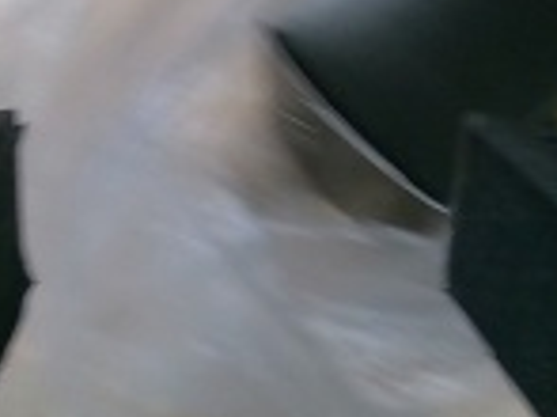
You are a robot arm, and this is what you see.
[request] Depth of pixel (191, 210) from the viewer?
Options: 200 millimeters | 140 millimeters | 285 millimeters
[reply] 200 millimeters
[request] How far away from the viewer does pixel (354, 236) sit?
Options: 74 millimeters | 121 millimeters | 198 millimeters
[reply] 198 millimeters
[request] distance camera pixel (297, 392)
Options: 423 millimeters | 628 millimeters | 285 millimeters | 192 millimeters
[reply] 192 millimeters
